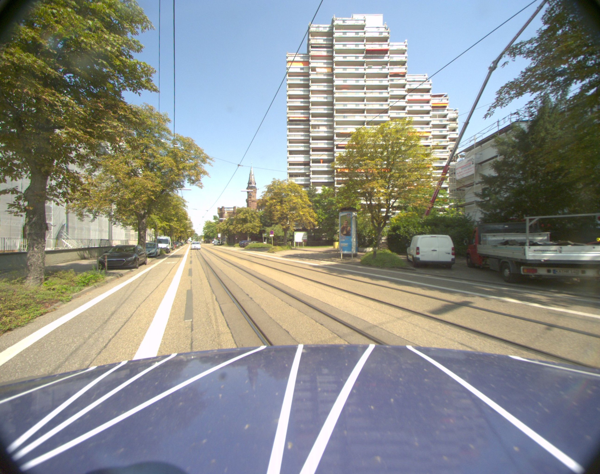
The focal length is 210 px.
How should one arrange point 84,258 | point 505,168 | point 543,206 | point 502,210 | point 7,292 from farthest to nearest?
point 84,258, point 505,168, point 502,210, point 543,206, point 7,292

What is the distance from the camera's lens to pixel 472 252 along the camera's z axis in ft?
34.6

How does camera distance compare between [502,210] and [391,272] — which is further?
[502,210]

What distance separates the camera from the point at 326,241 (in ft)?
137

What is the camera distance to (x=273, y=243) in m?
50.2

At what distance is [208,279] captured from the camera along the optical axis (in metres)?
8.97

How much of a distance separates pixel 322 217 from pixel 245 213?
23469 mm

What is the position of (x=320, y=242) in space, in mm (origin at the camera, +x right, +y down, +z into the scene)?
(3900, 674, 42106)

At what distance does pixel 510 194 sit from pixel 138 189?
2266 cm

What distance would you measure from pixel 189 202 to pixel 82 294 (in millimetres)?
43227

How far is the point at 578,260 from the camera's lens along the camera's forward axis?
5753 millimetres

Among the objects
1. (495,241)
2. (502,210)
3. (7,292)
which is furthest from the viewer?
(502,210)

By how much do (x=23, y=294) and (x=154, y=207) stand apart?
15.2 m

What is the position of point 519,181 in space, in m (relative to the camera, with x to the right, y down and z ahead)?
(12.40, -3.28, 11.95)

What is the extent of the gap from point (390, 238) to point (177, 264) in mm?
18098

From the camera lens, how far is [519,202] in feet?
35.4

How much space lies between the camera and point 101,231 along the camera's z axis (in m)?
40.5

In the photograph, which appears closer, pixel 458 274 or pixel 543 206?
pixel 458 274

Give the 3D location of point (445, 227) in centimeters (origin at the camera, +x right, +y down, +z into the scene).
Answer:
(1085, -86, 1587)

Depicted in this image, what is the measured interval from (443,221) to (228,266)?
60.7ft

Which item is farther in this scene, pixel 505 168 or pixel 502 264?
pixel 505 168

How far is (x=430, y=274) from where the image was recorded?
9.36m

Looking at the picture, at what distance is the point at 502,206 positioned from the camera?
11607mm
